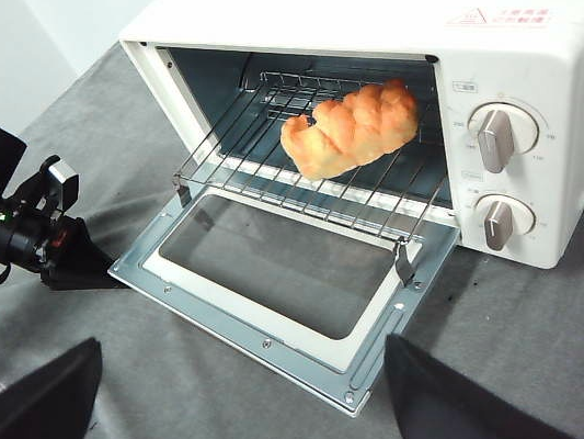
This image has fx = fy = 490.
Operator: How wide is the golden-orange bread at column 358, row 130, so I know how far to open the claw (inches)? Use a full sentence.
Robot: The golden-orange bread at column 358, row 130 has a width of 2.0 in.
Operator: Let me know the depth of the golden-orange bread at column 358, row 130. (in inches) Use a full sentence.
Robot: The golden-orange bread at column 358, row 130 appears at a camera distance of 14.8 in.
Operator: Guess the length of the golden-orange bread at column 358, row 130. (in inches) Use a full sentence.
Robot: In the real world, the longest dimension of the golden-orange bread at column 358, row 130 is about 4.0 in.
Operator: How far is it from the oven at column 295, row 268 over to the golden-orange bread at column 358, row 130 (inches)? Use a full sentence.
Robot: Taking depth into account, the oven at column 295, row 268 and the golden-orange bread at column 358, row 130 are 5.8 in apart.
